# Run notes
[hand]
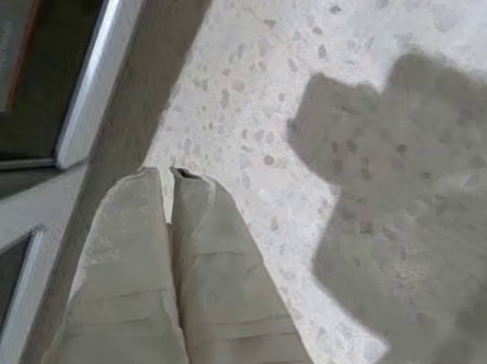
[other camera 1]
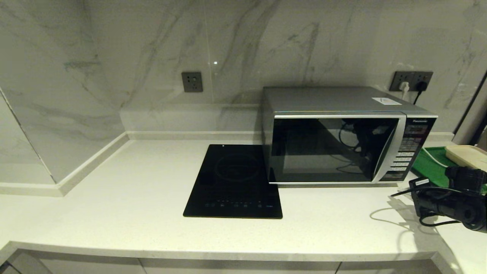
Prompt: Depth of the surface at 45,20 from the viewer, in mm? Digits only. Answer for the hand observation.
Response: 143

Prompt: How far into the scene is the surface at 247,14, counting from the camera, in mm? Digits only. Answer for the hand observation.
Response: 161

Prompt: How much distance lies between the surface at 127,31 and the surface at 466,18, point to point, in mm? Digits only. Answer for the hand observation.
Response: 69

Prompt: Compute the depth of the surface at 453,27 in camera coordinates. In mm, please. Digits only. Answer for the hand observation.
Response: 129

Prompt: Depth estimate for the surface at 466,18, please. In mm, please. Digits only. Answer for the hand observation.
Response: 127

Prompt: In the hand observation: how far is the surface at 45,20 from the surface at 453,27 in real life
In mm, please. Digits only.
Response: 77

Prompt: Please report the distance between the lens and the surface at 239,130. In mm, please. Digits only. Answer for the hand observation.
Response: 166

